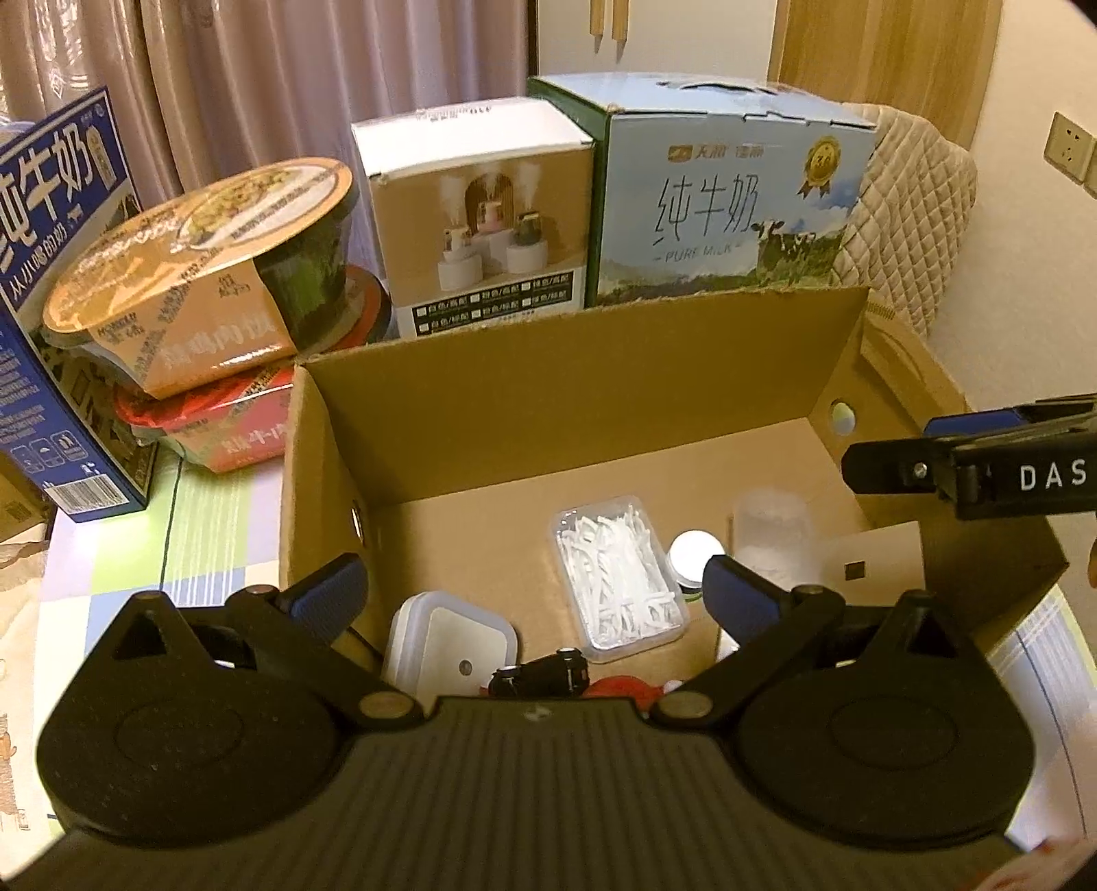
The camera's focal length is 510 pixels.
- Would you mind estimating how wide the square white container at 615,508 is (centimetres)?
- 5.6 centimetres
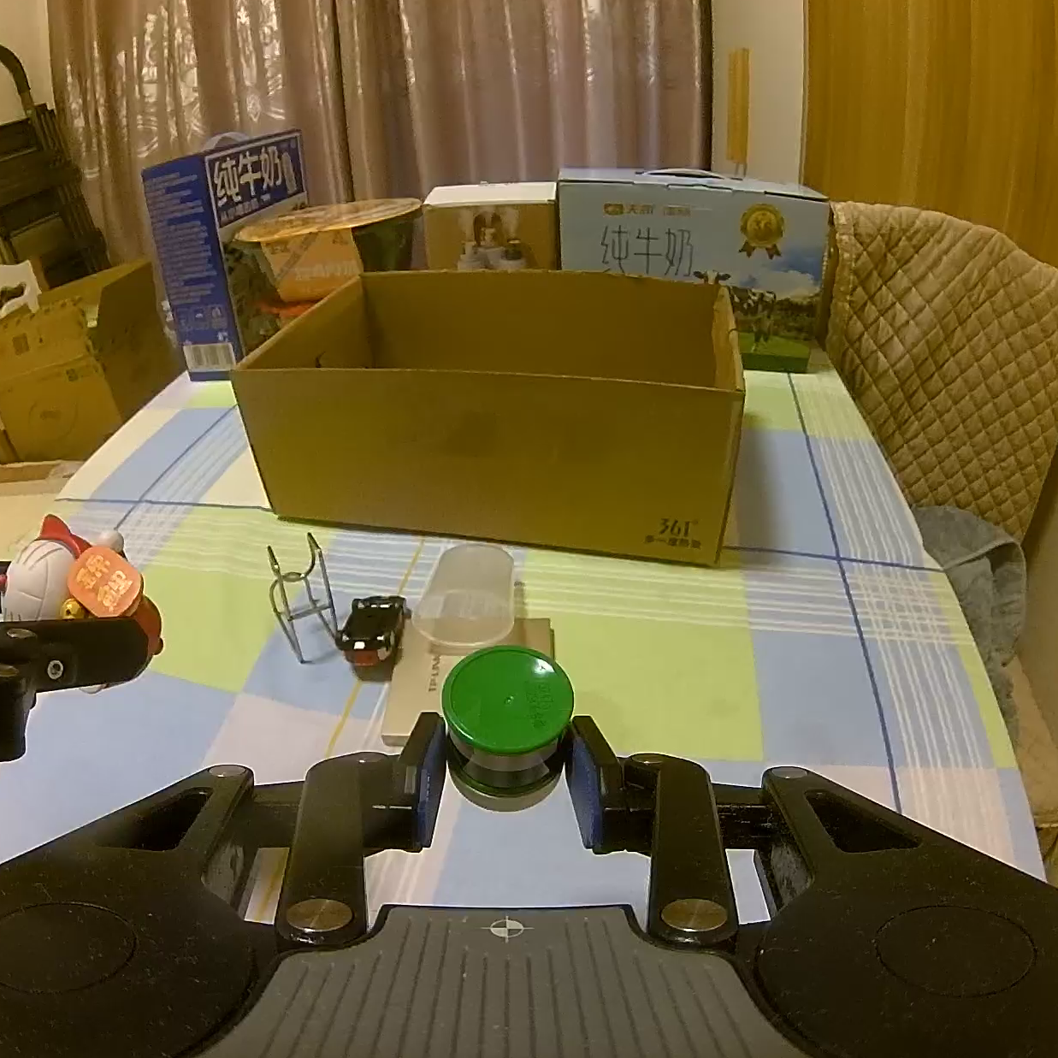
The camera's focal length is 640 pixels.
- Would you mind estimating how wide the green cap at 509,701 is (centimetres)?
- 2.6 centimetres
